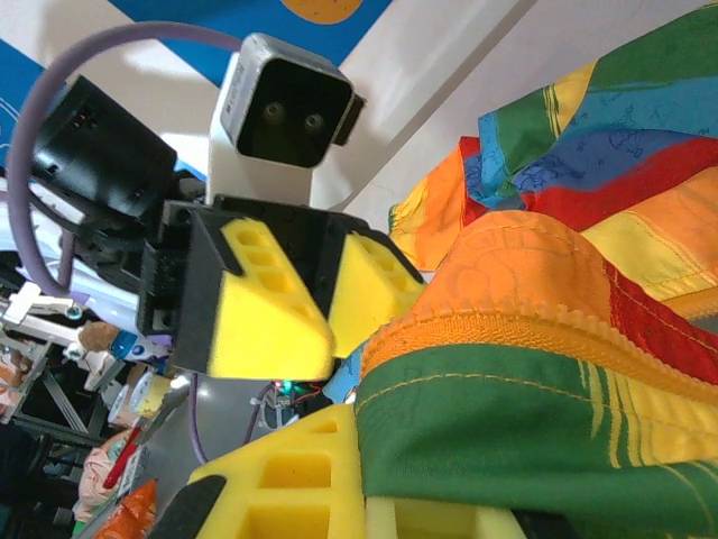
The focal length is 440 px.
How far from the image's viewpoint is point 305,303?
13.7 cm

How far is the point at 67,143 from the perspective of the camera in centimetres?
20.0

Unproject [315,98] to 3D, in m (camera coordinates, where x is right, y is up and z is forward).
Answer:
(-0.017, 0.070, 0.179)

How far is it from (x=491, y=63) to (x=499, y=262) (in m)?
0.594

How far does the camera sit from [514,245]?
0.094 meters

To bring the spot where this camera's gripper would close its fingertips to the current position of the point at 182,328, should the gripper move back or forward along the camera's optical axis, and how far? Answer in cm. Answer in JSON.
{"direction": "forward", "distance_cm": 6.5}

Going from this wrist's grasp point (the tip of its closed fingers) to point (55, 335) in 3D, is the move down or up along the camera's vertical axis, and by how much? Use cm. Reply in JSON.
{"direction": "down", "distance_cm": 14.8}

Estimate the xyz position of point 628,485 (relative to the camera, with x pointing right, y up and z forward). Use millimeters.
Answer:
(38, -30, 61)

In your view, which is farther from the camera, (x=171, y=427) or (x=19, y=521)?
(x=19, y=521)

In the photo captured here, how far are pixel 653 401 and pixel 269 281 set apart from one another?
0.106 m

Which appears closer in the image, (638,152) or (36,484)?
(638,152)

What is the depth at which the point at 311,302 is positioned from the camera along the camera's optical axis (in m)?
0.139

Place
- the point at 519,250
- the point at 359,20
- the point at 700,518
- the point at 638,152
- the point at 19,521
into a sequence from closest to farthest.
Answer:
the point at 700,518
the point at 519,250
the point at 638,152
the point at 359,20
the point at 19,521

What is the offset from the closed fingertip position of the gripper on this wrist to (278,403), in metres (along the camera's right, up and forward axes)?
(-0.089, -0.117, 0.399)

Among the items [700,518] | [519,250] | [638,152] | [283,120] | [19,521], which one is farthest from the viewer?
[19,521]

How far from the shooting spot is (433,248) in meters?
0.467

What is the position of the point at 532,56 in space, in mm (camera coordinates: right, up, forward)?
(212, 257, 528)

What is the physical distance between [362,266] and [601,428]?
123 mm

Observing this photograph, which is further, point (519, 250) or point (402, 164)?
point (402, 164)

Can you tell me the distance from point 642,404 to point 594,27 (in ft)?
1.747

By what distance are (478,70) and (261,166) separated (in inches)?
20.56

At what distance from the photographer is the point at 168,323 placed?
18.7cm

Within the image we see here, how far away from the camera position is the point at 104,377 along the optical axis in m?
1.291

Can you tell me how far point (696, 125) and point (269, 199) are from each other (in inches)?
11.69

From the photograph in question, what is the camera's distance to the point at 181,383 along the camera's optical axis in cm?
75.5

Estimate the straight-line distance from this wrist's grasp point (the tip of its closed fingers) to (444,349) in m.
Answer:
0.033

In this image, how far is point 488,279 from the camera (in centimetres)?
8.5
